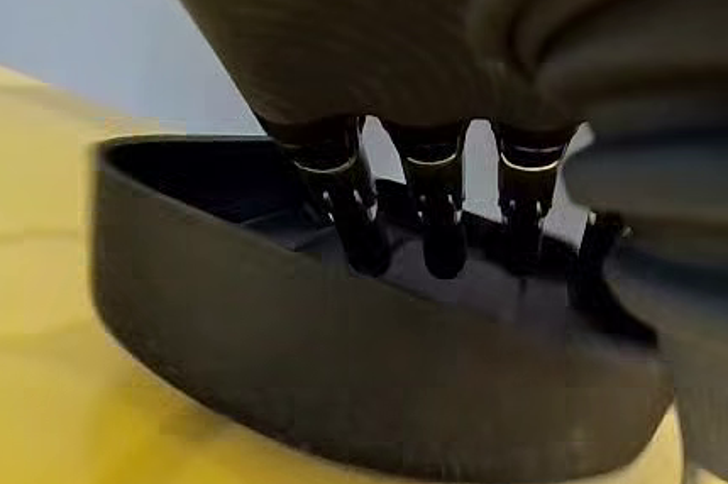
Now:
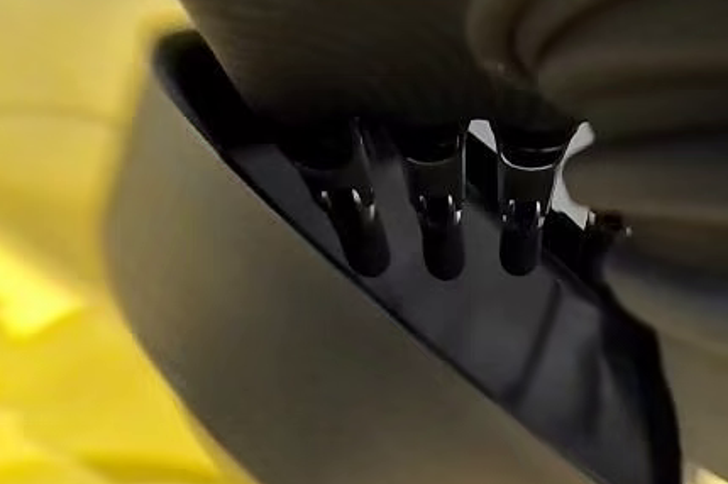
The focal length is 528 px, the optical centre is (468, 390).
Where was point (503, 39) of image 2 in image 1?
on the gripper
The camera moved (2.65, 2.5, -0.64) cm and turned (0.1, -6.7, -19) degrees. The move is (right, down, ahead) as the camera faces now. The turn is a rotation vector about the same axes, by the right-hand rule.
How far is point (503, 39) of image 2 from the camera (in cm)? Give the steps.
Same point in image 1: it moves with the camera, so can't triangulate
Depth ≈ 5.8 cm
